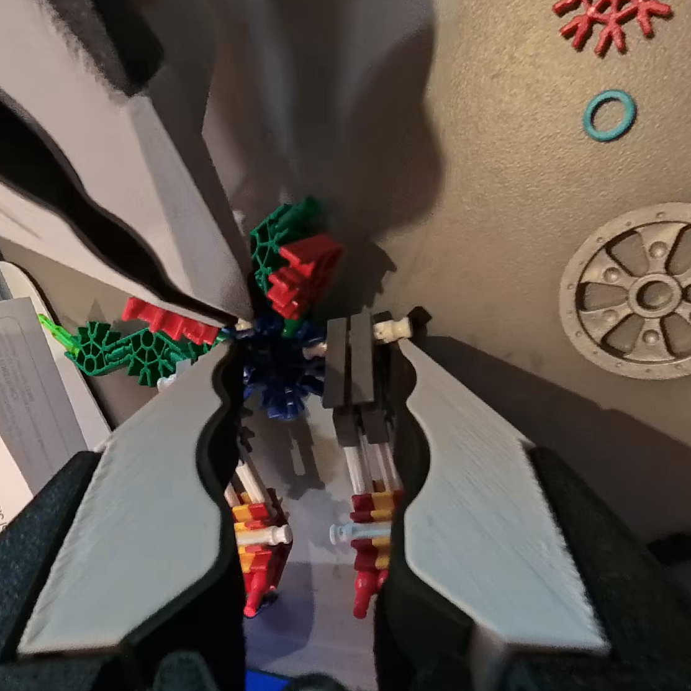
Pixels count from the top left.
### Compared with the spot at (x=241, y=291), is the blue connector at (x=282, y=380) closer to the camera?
no

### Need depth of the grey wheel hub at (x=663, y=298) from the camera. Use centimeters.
about 12.0 centimeters

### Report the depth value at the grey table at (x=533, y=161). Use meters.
about 0.126 meters

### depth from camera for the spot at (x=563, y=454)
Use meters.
about 0.139 meters

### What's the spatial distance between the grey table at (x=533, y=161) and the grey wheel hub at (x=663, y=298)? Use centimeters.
about 4.4 centimeters

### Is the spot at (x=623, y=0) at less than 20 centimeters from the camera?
yes

